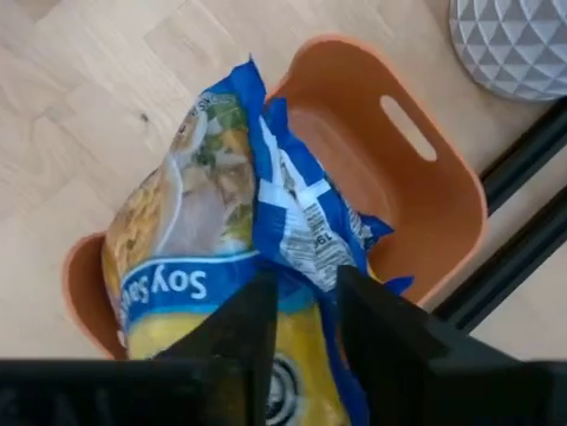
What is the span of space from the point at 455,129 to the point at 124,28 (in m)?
0.248

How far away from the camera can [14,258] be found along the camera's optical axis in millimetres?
244

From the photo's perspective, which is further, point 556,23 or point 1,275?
point 1,275

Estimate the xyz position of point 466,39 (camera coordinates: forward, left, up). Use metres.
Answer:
(0.275, -0.130, 0.123)

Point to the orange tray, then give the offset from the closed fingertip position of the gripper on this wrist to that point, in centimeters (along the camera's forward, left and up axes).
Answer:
(408, 178), offset (13.9, -7.4, 4.1)

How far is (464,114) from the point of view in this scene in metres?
0.293

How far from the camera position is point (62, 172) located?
0.247 meters

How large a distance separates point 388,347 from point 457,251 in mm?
161

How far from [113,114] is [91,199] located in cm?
5.9

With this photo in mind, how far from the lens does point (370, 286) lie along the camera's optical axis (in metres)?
0.090

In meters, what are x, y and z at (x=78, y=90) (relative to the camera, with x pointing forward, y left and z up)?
(0.247, 0.137, 0.082)

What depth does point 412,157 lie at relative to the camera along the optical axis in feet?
0.767

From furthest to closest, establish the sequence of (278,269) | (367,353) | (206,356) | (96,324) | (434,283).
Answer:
(434,283) → (96,324) → (278,269) → (367,353) → (206,356)

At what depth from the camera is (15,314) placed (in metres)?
0.245

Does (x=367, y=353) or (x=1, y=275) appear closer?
(x=367, y=353)

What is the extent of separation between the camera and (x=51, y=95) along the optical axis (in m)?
0.244

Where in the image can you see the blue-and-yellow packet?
[197, 255]

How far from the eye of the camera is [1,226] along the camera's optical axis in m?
0.242

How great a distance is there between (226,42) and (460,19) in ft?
0.556
